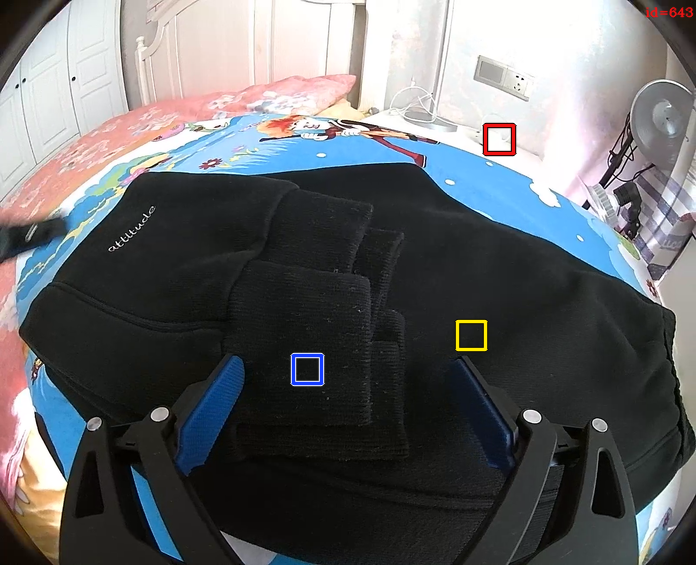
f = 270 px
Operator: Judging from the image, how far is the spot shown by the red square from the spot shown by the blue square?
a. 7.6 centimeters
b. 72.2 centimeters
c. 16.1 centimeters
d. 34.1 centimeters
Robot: b
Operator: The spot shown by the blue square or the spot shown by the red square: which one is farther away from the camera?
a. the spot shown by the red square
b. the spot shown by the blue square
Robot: a
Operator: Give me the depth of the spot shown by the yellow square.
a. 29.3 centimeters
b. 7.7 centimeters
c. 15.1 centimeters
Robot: c
